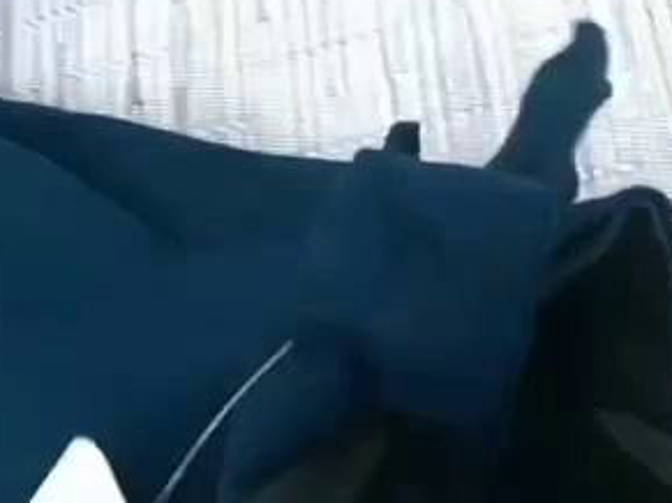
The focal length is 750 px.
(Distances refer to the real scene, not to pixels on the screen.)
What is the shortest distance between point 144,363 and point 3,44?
0.10 metres

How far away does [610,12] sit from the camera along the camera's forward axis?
0.505 feet

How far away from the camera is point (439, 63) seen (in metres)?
0.16

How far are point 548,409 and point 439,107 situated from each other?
70 mm

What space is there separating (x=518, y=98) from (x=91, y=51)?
0.11 m

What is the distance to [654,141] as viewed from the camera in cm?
14.3

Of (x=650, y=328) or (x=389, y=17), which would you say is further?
(x=389, y=17)

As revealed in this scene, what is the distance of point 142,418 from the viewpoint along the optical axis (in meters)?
0.14

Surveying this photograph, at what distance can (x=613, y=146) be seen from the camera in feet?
0.48

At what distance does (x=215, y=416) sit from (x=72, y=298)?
40mm

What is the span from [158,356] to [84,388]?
1.6 centimetres

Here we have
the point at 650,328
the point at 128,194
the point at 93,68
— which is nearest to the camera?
the point at 650,328

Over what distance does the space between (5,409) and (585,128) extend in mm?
128

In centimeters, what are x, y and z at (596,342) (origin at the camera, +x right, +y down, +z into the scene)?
(4.5, 1.6, 12.4)

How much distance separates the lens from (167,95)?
0.18 m

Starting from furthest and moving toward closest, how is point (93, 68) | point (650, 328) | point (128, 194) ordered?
point (93, 68) → point (128, 194) → point (650, 328)

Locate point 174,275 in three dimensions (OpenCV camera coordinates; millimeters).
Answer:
(-32, 5, 154)

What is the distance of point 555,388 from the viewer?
123 millimetres

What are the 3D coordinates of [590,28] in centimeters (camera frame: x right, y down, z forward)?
(5.3, -4.6, 15.4)

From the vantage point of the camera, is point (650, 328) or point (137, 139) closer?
point (650, 328)

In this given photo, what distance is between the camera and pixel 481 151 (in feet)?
0.50

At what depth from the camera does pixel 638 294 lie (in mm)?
125

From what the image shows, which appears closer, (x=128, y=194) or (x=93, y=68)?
(x=128, y=194)
